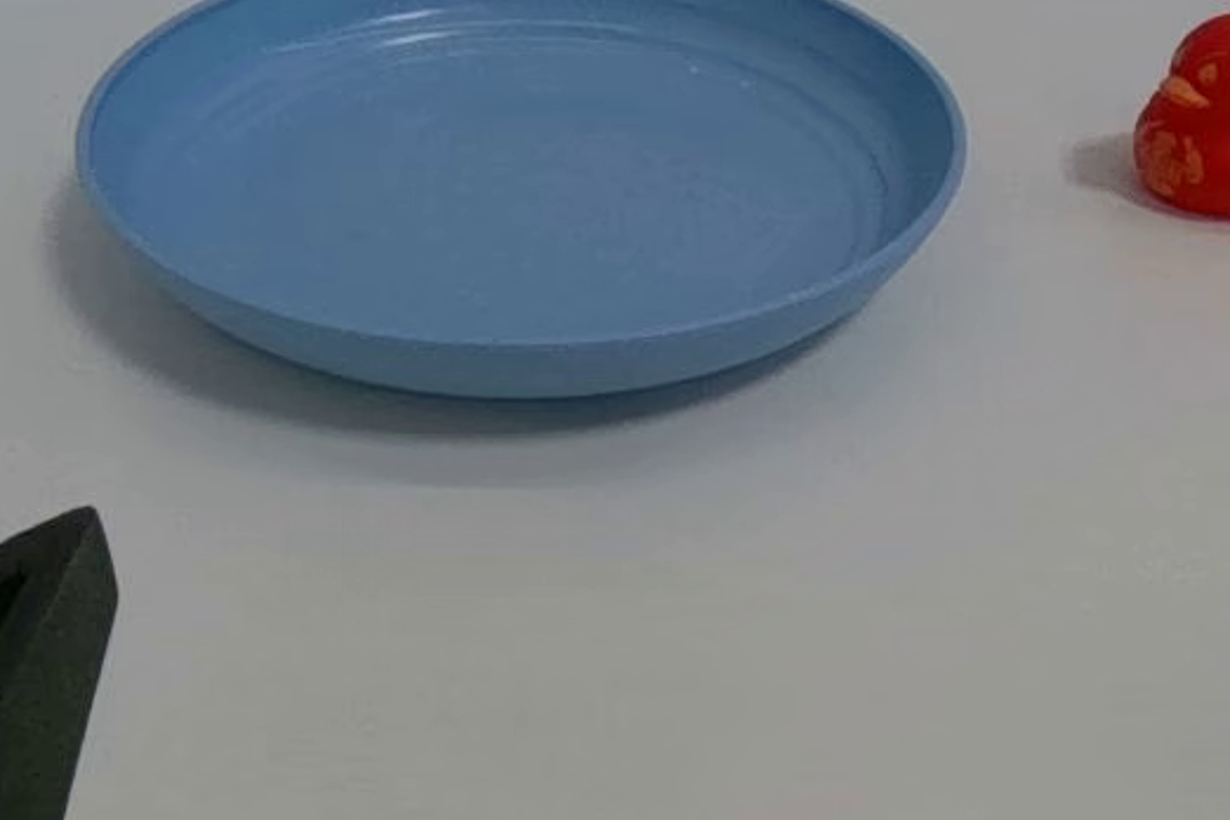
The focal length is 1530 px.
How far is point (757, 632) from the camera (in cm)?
26.1
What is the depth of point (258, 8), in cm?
39.4
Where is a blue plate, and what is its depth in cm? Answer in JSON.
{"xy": [510, 163], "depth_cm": 37.1}
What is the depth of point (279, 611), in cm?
26.5
